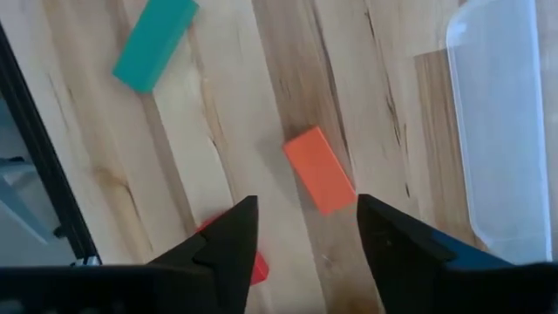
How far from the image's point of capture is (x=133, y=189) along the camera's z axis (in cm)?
22.9

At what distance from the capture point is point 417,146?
0.685ft

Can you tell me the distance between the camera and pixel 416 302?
0.07m

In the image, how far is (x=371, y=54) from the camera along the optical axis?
7.70 inches

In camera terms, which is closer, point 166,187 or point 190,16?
point 190,16

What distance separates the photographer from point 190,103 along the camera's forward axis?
0.21 meters

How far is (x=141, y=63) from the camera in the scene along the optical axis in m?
0.20

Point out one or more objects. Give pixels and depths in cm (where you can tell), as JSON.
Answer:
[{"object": "coral block", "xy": [320, 168], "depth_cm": 20.3}, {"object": "red block", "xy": [258, 265]}]

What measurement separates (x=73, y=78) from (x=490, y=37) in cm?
29.8

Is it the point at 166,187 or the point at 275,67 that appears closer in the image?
the point at 275,67

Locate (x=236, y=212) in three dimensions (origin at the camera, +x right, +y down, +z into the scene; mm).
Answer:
(-15, 17, 89)

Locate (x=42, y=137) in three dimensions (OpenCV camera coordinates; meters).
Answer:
(-0.192, -0.016, 0.222)

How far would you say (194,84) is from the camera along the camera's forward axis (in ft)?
0.68

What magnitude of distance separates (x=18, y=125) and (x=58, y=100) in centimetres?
4.1

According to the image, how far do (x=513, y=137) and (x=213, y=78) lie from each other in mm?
222

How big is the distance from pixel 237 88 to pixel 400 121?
0.12m

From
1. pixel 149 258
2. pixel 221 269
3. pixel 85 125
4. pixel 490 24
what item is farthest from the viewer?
pixel 149 258

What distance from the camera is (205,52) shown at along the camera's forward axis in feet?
0.66
